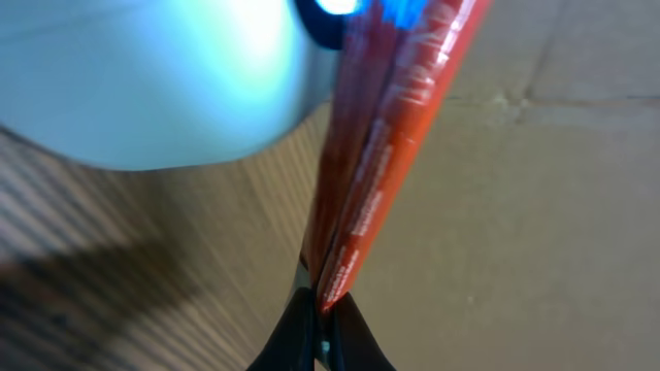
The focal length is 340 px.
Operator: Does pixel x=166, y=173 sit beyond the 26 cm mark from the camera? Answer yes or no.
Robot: no
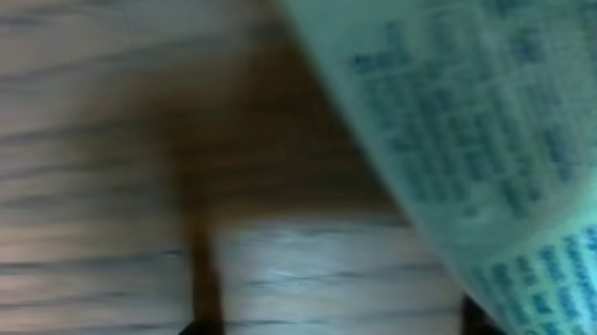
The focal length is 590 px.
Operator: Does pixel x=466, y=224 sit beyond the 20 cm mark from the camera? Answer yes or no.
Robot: no
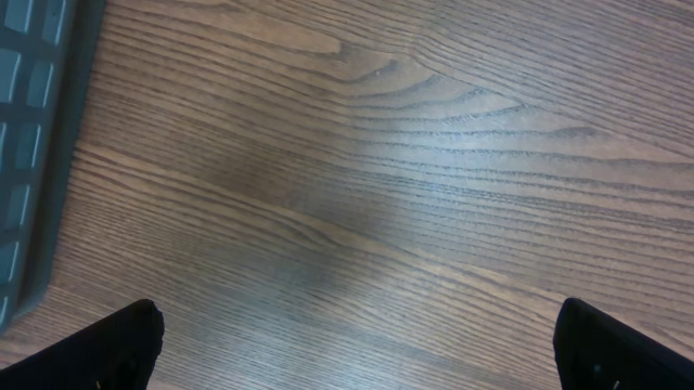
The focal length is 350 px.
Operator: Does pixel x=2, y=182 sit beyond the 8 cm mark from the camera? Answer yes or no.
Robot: yes
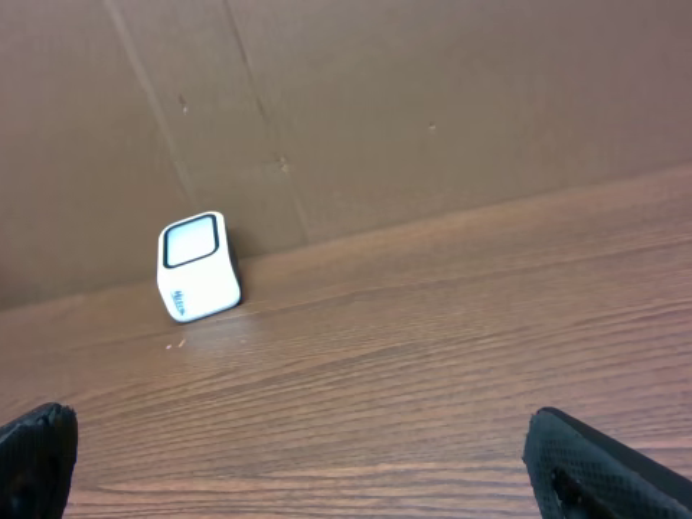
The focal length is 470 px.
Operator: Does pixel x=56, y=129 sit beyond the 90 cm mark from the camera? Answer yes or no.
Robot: no
